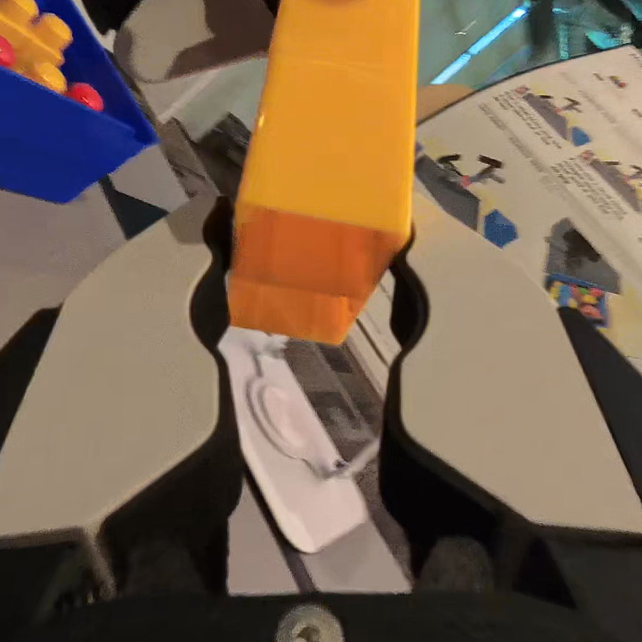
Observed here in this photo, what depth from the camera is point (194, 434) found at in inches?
3.00

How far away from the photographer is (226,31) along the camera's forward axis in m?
0.17

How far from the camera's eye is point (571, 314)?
9.4 centimetres

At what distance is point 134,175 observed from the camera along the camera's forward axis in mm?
655

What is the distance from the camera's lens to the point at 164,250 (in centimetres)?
10.6

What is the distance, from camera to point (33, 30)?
45.7cm

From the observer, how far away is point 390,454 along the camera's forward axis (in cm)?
7.8

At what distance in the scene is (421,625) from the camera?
2.22 inches

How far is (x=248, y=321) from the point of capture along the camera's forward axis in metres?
0.14
